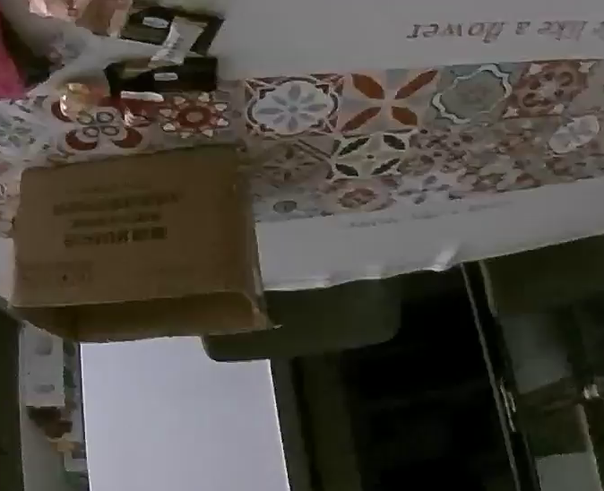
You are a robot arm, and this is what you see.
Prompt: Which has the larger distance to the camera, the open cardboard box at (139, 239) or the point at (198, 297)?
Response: the point at (198, 297)

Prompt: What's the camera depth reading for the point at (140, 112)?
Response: 42.2 cm

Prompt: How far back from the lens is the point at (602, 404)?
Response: 177.2 cm

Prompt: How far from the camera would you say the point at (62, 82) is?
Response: 40.8 cm

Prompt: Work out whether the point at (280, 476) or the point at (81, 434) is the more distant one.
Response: the point at (81, 434)

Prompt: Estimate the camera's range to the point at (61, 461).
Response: 384.9 cm

